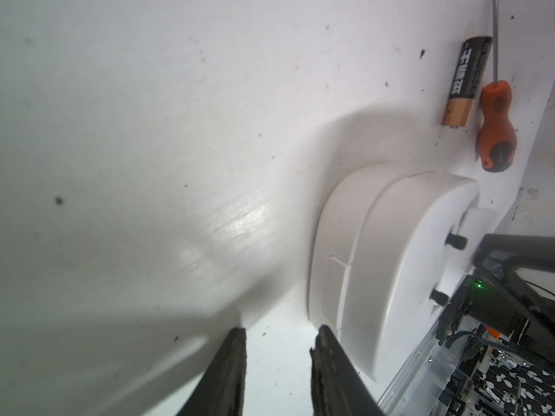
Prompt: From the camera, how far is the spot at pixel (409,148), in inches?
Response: The z-distance from the camera to the spot at pixel (409,148) is 5 in.

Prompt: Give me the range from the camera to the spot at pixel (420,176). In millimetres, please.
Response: The depth of the spot at pixel (420,176) is 94 mm.

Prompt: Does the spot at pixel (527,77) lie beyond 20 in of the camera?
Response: no

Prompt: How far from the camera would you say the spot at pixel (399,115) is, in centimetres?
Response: The camera sees the spot at pixel (399,115) at a depth of 12 cm.

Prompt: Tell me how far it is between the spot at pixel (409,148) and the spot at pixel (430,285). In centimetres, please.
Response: The Euclidean distance from the spot at pixel (409,148) to the spot at pixel (430,285) measures 7 cm.

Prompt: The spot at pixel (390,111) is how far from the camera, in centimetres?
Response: The distance between the lens and the spot at pixel (390,111) is 11 cm.

